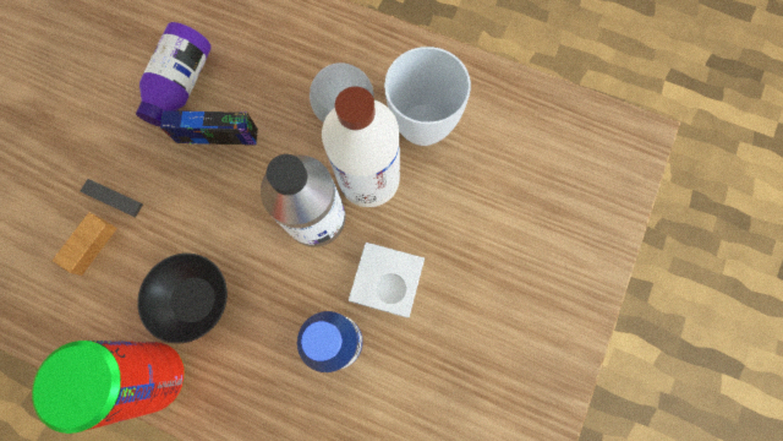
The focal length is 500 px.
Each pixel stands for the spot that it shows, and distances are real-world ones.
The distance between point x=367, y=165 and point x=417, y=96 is 0.162 m.
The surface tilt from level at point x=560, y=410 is 0°.
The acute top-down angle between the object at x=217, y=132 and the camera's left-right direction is 2°.
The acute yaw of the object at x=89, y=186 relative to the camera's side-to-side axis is 24°.
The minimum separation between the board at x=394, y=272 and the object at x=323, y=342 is 0.016 m.
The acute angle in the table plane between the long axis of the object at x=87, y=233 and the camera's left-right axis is 59°.
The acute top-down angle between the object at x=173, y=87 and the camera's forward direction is 23°.
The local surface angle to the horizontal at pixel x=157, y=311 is 47°.
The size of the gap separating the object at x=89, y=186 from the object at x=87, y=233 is 0.015 m.
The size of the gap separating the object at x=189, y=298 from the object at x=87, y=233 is 0.071 m.
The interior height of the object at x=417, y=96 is 0.084 m.
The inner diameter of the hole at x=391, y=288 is 0.030 m.
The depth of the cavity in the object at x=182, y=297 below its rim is 0.024 m.
